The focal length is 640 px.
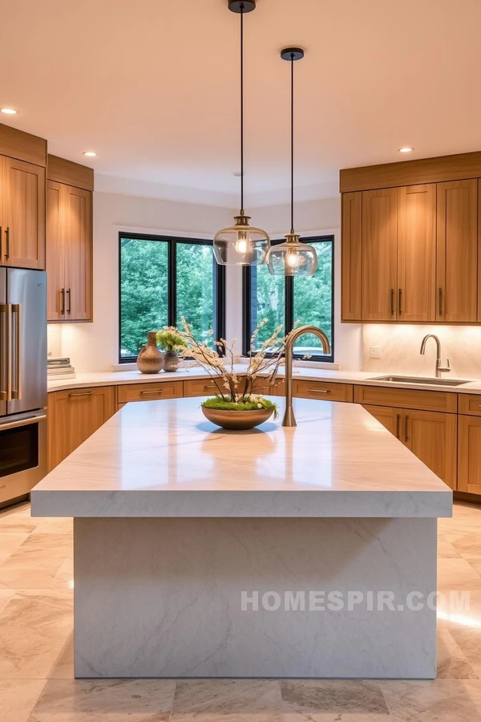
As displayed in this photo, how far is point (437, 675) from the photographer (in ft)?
7.80

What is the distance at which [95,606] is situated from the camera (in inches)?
90.4

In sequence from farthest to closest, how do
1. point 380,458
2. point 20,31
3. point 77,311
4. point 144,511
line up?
point 77,311 > point 20,31 > point 380,458 > point 144,511

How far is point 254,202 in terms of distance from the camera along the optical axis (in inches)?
253

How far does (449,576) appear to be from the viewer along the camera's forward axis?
3332 mm

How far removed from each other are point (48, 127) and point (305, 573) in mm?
3285

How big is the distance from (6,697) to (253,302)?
4.81 meters

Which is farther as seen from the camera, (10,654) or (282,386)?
(282,386)

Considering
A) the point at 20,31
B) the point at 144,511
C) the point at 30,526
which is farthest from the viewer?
the point at 30,526

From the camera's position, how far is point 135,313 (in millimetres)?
5957

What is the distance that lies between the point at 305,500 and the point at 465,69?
2.44m

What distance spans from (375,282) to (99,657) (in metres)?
3.73

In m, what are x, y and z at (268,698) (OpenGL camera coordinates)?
(0.10, -1.16, -2.19)

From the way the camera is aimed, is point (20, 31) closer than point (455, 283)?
Yes

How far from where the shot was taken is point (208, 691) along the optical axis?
7.32ft

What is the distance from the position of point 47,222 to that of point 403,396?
2994mm

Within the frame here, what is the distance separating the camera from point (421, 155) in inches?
188

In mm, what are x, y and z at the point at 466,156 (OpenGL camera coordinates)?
(1667, 1508, -4688)

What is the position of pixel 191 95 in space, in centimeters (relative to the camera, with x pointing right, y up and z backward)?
(-27, 148, -356)

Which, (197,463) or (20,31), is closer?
(197,463)

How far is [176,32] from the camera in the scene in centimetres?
280

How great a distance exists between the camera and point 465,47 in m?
2.92

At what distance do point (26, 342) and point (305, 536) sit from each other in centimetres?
272
